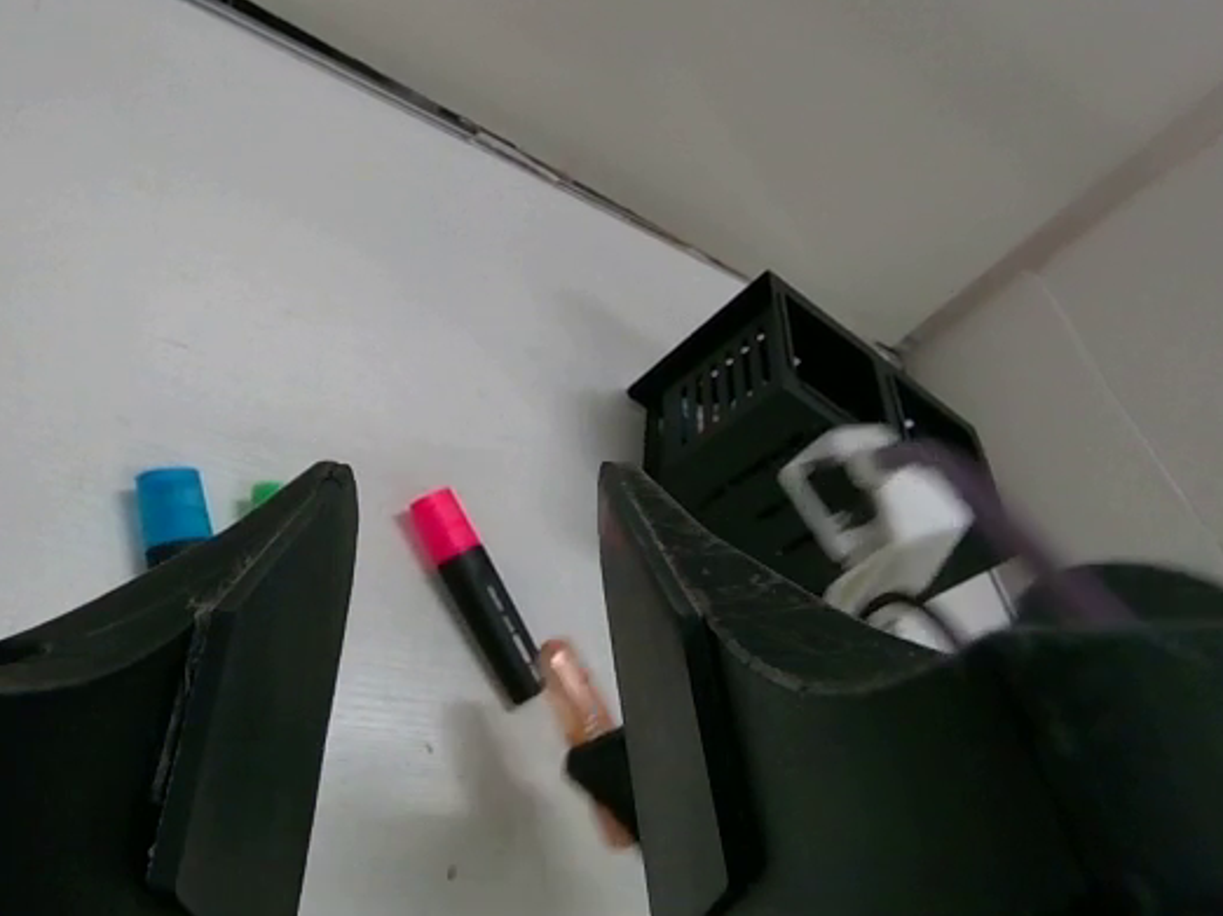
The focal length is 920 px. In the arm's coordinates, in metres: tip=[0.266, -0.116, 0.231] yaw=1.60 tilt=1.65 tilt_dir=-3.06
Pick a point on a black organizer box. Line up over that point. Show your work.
Black organizer box: pixel (771, 373)
Spot straight below the gripper: (81, 856)
Offset right in the picture ≈ 0.247 m
Offset up in the picture ≈ 0.249 m
Picture right, in the arm's axes = (cos(yaw), sin(yaw)) = (cos(1.60), sin(1.60)) = (-0.029, 1.000)
Picture up, in the arm's axes = (-sin(yaw), cos(yaw)) = (-1.000, -0.029)
Move = offset right · picture right + offset up · picture up = 0.247 · (-0.029, 1.000) + 0.249 · (-1.000, -0.029) = (-0.256, 0.240) m
Goal = tip + move = (0.266, -0.116) + (-0.256, 0.240) = (0.010, 0.124) m
Length of the move = √((-0.256)² + 0.240²) = 0.351 m
Lined up before moving (within 0.02 m)? 0.351 ≥ 0.02, so no
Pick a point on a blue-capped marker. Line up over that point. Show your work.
Blue-capped marker: pixel (172, 502)
Spot straight below the gripper: (81, 856)
Offset right in the picture ≈ -0.008 m, after correcting for the viewing angle (in raw pixels, the point is right of the landing spot)
Offset up in the picture ≈ 0.121 m
Picture right, in the arm's axes = (cos(yaw), sin(yaw)) = (cos(1.60), sin(1.60)) = (-0.029, 1.000)
Picture up, in the arm's axes = (-sin(yaw), cos(yaw)) = (-1.000, -0.029)
Move = offset right · picture right + offset up · picture up = -0.008 · (-0.029, 1.000) + 0.121 · (-1.000, -0.029) = (-0.121, -0.012) m
Goal = tip + move = (0.266, -0.116) + (-0.121, -0.012) = (0.145, -0.128) m
Length of the move = √((-0.121)² + (-0.012)²) = 0.122 m
Lined up before moving (within 0.02 m)? 0.122 ≥ 0.02, so no
